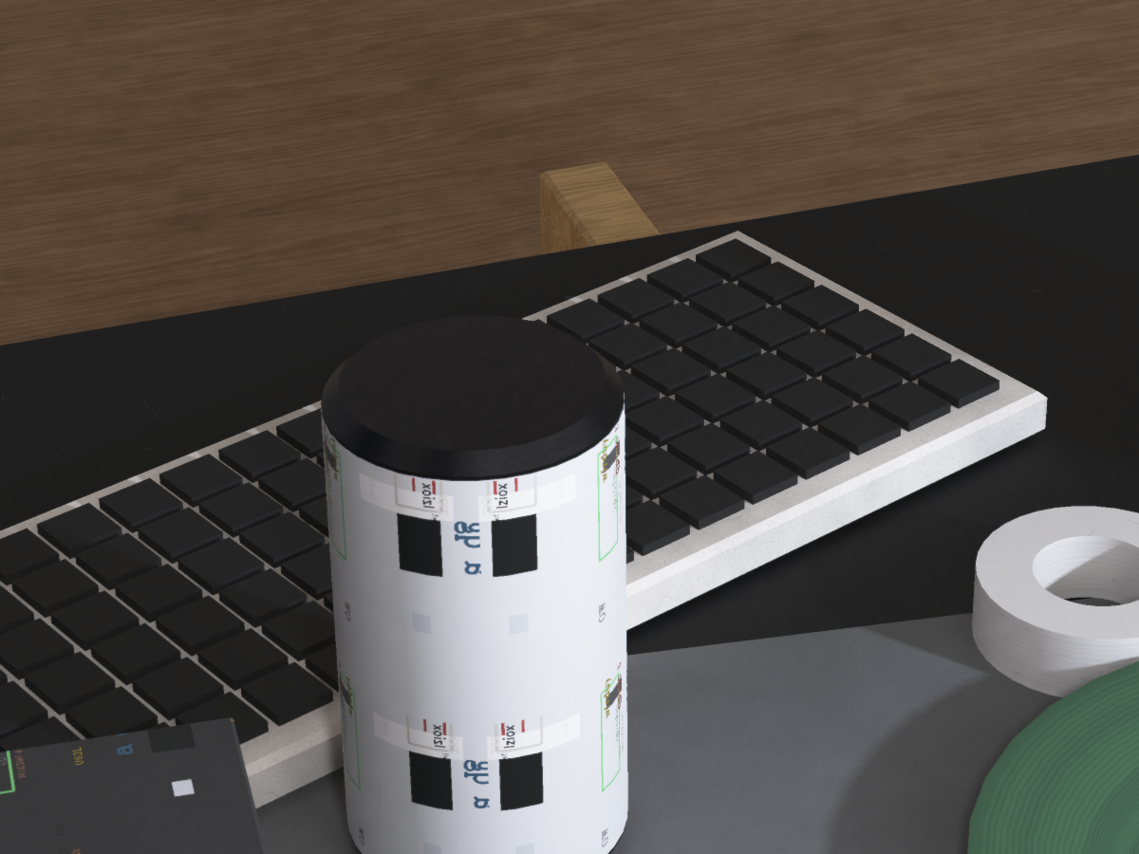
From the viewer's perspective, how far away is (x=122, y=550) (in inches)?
33.35

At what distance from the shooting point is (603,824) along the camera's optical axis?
2.463ft

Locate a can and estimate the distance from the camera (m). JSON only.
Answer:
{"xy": [479, 589], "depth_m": 0.700}

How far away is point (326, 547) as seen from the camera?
0.847 m

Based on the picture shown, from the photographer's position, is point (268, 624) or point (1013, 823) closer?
point (1013, 823)

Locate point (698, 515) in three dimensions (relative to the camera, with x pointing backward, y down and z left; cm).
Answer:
(-85.7, 2.3, -3.4)

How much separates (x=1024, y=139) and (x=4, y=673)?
95.27 inches

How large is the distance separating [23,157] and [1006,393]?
2318mm

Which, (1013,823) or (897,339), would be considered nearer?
(1013,823)

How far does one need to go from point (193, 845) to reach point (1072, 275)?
43.2 centimetres

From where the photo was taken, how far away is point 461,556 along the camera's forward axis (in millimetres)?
696

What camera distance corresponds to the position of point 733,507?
2.828ft

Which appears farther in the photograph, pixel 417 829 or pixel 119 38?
pixel 119 38

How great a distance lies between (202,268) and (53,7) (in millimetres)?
614

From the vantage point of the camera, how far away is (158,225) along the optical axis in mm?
3005

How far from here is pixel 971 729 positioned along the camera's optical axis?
2.638 feet

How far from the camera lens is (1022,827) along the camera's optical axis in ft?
2.458

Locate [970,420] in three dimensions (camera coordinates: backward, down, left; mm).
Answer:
(-902, -2, -110)
